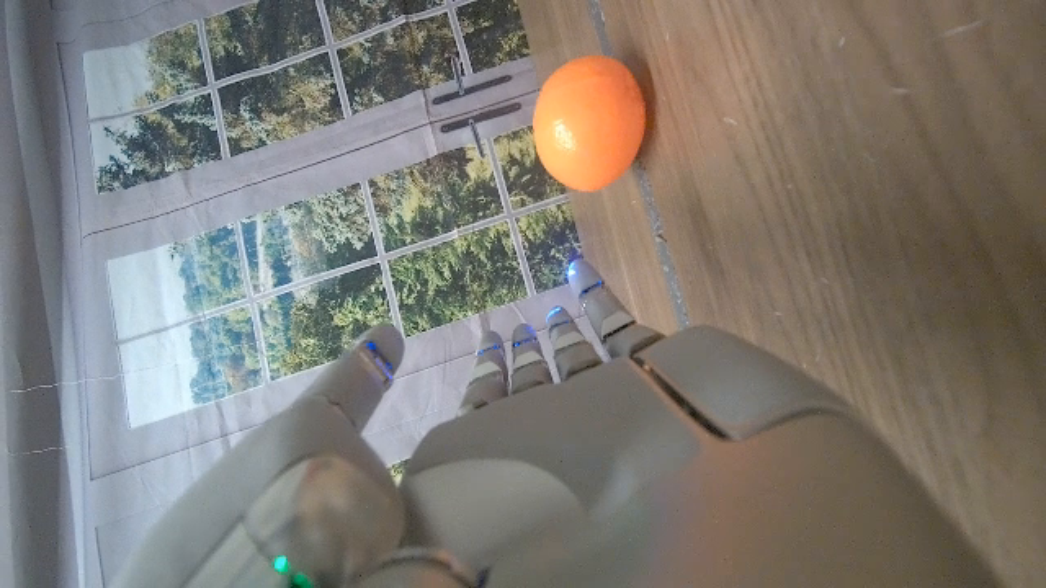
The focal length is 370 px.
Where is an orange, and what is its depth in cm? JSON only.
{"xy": [590, 121], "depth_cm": 21.9}
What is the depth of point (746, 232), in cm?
17.1
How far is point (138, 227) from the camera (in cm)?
54.5
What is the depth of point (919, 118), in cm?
9.4
